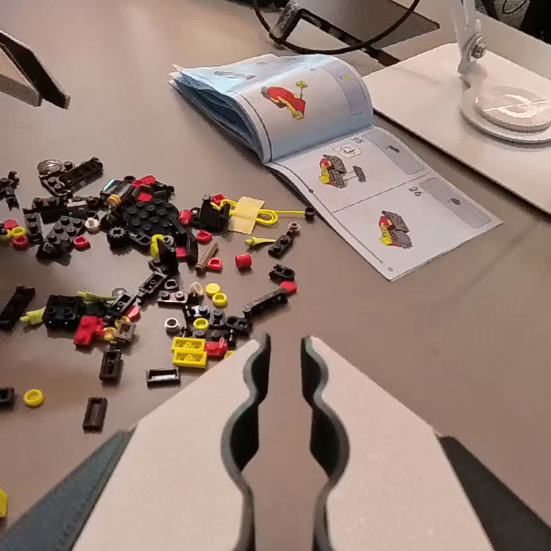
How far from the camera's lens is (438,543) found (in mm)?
65

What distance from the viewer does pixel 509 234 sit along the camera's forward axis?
0.328 meters

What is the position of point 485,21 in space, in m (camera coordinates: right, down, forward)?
(0.220, -0.253, 0.571)

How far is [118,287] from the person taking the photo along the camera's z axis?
0.908 ft

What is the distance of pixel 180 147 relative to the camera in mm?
377

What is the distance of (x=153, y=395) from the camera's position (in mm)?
227

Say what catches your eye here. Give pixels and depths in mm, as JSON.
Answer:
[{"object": "open instruction booklet", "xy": [335, 143], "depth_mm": 386}]

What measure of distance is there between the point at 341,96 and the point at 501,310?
0.203 meters

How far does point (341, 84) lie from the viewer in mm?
395

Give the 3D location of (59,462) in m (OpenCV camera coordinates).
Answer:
(-0.094, 0.082, 0.200)

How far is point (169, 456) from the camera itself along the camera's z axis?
0.084 m

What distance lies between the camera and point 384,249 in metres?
0.309
